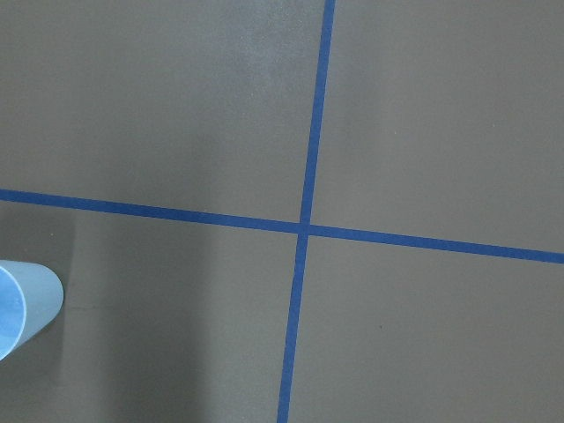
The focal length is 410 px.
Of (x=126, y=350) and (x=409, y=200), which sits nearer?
(x=126, y=350)

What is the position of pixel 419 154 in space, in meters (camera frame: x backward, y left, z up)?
(-0.400, -0.135, 0.054)

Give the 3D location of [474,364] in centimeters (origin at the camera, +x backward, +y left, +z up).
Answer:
(-39.6, -18.8, -15.1)

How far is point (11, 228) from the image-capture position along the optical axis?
364 millimetres

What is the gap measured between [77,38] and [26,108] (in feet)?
0.263

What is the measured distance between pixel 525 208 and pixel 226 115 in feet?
1.018

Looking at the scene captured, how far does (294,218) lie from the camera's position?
0.387 meters

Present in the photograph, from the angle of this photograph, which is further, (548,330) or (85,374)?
(548,330)

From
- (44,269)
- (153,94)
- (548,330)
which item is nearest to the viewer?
(44,269)

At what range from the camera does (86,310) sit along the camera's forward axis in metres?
0.367

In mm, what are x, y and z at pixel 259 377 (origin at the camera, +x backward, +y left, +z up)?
(-378, 21, -156)

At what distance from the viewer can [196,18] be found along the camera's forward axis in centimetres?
38.7

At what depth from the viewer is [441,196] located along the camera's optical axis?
1.312 feet

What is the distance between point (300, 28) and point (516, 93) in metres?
0.228

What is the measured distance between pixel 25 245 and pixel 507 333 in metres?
0.463

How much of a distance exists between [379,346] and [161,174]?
0.862 ft

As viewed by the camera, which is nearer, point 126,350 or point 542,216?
point 126,350

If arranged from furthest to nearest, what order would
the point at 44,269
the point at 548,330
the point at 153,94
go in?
the point at 548,330 > the point at 153,94 > the point at 44,269

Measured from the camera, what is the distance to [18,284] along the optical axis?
0.283 metres

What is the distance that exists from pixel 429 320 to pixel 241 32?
1.090ft

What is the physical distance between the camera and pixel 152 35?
382mm

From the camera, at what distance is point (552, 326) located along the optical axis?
1.329ft

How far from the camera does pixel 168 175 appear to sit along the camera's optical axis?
0.378 meters
